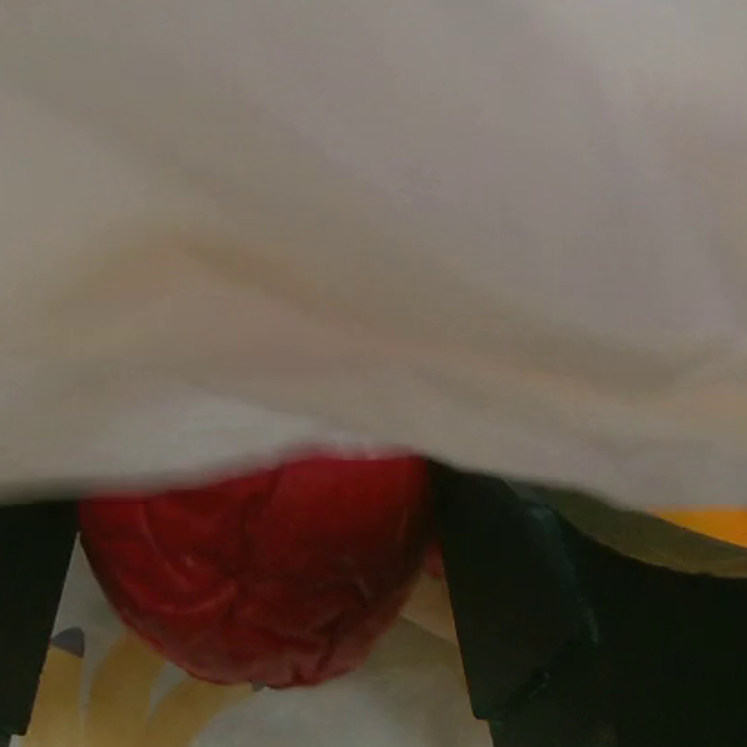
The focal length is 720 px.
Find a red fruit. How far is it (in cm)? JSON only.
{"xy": [269, 576], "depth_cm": 11.8}
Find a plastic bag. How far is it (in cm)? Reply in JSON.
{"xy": [77, 187], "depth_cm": 16.2}
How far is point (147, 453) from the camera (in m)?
0.12
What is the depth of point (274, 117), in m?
0.16
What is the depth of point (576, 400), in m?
0.17
